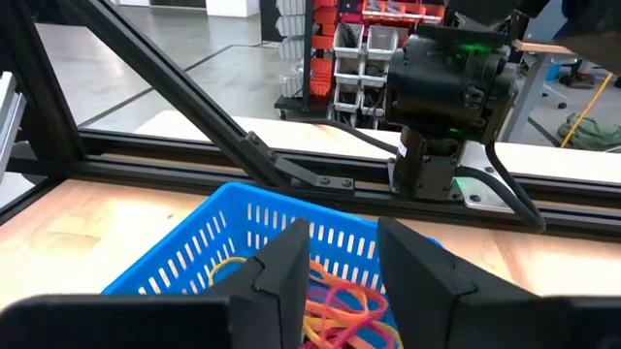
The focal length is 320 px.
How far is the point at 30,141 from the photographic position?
28.7cm

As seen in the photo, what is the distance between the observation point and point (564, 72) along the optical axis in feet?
11.203

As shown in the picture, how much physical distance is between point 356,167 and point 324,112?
6.258 ft

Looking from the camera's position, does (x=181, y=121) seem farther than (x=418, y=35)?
Yes

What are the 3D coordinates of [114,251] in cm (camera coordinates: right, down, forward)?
(-15.2, 5.9, 24.0)

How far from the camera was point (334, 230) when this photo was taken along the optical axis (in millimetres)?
202

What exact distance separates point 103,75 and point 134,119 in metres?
1.140

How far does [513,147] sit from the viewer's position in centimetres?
40.0

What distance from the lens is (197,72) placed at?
2.975 meters

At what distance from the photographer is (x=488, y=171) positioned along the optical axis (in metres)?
0.276

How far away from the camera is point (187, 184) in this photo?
30.0 cm

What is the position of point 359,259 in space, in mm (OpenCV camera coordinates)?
(30, 54, 202)

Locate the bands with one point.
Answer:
(339, 305)

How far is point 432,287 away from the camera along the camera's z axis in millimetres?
66

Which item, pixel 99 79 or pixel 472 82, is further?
pixel 99 79

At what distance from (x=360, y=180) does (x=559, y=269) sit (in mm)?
180

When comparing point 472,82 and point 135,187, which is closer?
point 472,82

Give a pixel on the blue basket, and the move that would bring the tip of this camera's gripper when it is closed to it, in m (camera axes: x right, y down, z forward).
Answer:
[243, 241], offset (-0.063, 0.031, 0.126)

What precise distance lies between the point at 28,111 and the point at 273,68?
306.1cm
